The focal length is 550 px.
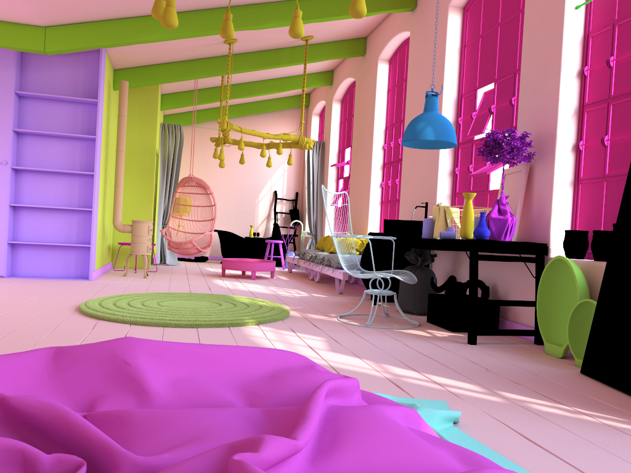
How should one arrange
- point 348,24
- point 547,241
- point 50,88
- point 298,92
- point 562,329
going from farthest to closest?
point 298,92 → point 348,24 → point 50,88 → point 547,241 → point 562,329

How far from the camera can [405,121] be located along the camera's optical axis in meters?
7.39

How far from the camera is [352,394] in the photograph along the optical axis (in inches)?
57.1

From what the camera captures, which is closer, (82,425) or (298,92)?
(82,425)

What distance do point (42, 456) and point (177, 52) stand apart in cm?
796

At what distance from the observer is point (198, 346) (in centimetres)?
146

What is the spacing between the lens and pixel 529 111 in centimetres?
475

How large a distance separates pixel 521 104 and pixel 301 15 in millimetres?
2398

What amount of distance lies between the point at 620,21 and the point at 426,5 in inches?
129

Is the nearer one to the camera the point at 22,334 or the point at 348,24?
the point at 22,334

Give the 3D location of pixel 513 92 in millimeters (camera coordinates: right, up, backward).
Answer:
(1943, 1473, -5359)

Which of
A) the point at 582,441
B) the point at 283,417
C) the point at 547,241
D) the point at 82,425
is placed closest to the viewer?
the point at 82,425

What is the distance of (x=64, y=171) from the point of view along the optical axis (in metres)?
6.98

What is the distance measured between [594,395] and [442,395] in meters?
0.88

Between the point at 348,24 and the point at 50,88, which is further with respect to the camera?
the point at 348,24

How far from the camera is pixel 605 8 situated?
13.9ft

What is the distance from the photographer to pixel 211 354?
57.7 inches

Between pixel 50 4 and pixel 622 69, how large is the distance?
537 centimetres

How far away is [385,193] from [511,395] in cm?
592

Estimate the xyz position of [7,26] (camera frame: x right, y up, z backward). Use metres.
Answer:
(-3.42, 2.39, -6.05)

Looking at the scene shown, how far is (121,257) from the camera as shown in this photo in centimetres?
926

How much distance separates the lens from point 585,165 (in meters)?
4.36

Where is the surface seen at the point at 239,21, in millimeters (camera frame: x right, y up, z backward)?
(-929, 2698, -6669)
